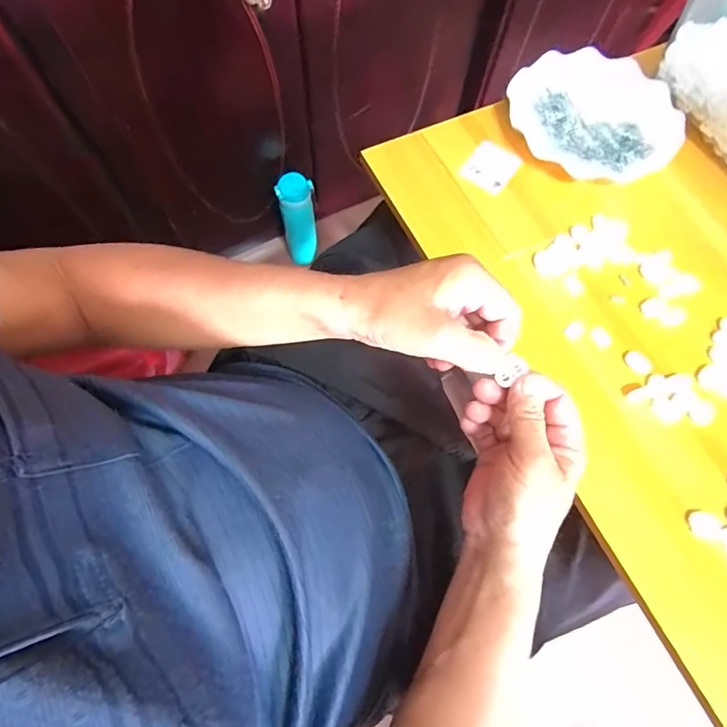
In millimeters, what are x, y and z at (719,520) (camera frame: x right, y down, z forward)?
(291, 128, 364)

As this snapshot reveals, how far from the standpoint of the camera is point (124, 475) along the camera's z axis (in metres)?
0.220

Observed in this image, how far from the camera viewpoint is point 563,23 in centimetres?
83.2

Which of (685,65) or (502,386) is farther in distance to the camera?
(685,65)

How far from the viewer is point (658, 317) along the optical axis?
0.428 m

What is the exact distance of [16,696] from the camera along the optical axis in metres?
0.138

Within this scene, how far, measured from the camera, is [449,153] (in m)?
0.484

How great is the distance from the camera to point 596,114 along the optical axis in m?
0.513

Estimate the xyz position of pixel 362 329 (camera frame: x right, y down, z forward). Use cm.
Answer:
(-0.1, -2.2, 29.4)

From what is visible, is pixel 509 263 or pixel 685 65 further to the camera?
pixel 685 65

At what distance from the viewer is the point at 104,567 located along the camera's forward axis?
0.617ft

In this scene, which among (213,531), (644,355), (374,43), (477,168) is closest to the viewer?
(213,531)

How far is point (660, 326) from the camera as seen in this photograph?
42.5cm

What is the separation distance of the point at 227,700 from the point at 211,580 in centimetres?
5.0

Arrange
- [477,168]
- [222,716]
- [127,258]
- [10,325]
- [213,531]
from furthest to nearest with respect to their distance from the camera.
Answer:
[477,168] > [127,258] > [10,325] > [213,531] > [222,716]

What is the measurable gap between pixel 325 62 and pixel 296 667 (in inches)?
32.25

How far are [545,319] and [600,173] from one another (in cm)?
19.0

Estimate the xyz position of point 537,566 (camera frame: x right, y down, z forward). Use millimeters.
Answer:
(109, 127, 279)

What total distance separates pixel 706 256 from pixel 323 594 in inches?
19.05

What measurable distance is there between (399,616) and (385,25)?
0.814 m

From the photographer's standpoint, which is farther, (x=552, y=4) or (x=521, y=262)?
(x=552, y=4)

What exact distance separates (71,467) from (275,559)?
0.120m

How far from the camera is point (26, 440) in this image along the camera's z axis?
18.9 centimetres
